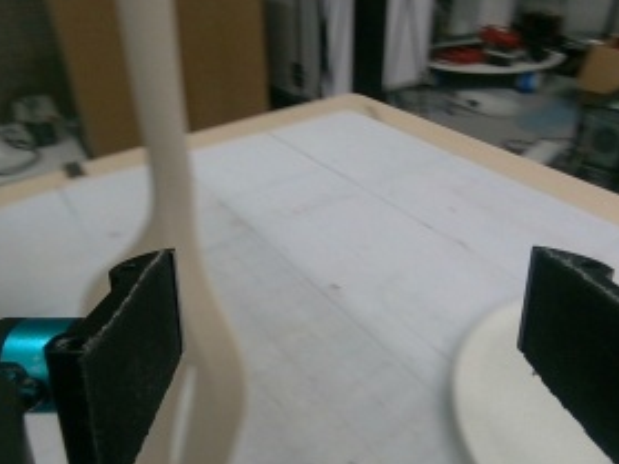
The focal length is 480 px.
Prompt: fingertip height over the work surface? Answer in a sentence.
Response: I'd estimate 15.5cm.

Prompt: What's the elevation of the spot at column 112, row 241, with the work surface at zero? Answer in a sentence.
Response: Its height is 0.0cm.

